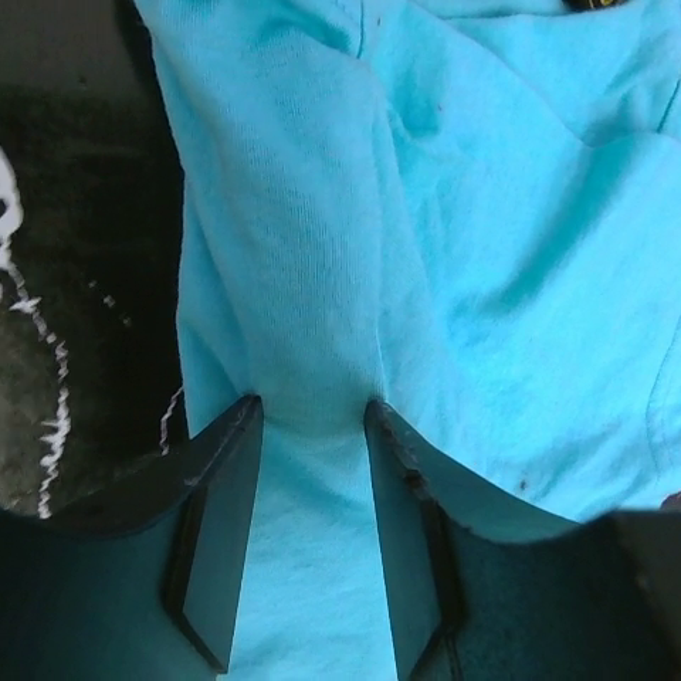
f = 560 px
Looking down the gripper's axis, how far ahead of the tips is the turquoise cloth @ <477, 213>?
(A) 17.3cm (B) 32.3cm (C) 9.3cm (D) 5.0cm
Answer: (D) 5.0cm
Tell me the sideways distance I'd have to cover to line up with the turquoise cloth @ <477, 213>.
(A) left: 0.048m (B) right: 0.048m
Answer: (B) right: 0.048m
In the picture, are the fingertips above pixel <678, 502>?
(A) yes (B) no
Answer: (A) yes
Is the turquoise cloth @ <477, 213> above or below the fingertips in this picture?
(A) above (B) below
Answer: (A) above
